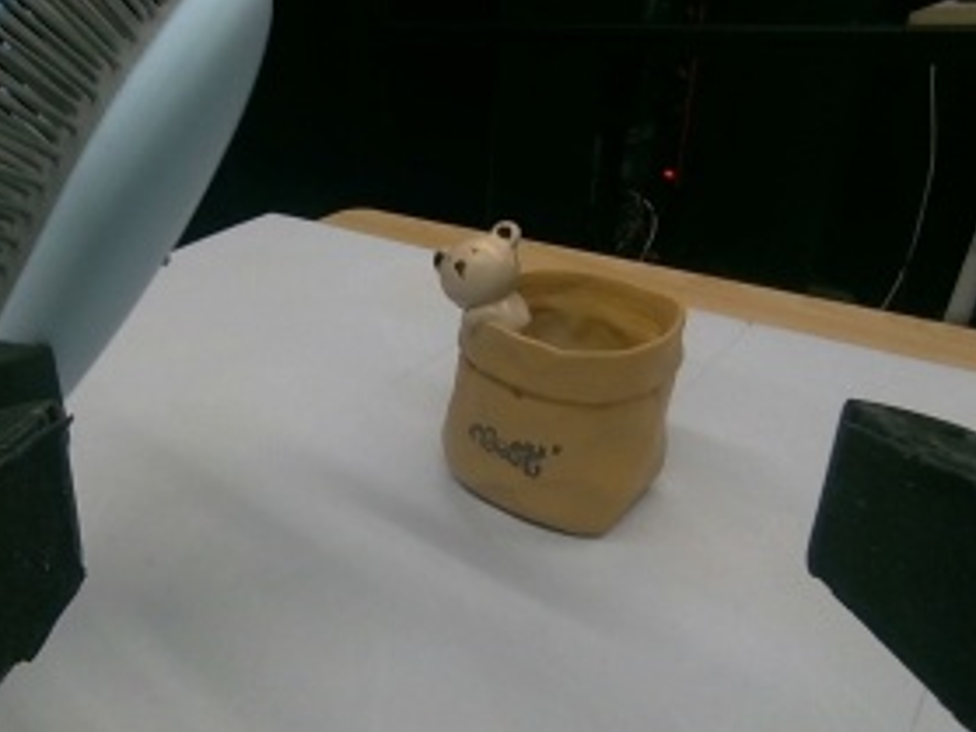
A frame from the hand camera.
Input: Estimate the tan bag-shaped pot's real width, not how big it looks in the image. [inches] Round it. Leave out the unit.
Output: 3
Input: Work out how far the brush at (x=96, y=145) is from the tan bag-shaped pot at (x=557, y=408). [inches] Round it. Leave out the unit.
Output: 7
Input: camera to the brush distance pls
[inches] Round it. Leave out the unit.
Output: 5
